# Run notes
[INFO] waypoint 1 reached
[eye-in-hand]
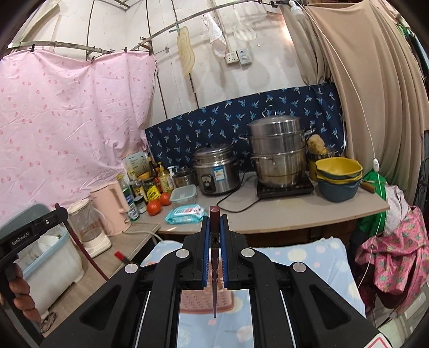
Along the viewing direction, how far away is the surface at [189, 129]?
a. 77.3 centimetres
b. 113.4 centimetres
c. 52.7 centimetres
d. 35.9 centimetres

b

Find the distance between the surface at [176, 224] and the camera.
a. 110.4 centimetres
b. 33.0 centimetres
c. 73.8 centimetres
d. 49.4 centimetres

c

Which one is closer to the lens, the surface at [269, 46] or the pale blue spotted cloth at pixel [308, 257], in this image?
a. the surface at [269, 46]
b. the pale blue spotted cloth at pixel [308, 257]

b

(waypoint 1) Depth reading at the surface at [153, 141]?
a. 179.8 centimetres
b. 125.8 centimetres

b

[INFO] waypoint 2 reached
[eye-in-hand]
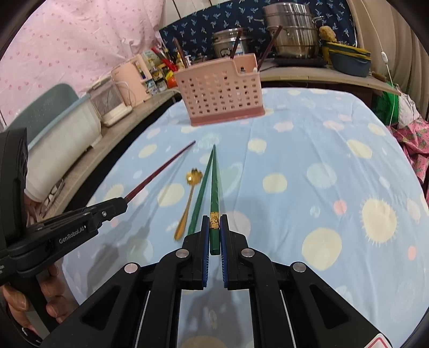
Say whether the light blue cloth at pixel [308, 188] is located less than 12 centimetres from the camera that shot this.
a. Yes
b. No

b

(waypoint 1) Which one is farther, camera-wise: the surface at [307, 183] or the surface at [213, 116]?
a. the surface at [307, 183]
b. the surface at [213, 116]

b

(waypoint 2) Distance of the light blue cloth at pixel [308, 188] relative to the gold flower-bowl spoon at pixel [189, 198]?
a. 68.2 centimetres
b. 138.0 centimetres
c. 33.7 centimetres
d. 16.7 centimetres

d

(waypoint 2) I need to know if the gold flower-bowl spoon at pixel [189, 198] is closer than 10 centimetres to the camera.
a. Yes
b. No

b

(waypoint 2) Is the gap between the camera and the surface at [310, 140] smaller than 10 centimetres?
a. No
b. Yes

a

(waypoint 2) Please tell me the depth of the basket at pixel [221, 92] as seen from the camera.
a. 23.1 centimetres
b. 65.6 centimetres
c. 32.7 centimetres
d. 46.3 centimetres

c

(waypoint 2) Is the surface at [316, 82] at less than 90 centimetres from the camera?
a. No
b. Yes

b

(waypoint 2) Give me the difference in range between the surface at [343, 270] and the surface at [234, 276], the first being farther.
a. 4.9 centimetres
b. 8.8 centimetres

a

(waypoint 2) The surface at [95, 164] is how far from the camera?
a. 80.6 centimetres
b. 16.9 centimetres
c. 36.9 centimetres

c

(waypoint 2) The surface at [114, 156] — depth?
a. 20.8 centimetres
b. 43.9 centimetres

b

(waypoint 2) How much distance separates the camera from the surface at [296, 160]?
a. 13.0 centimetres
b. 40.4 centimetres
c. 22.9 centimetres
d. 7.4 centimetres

c

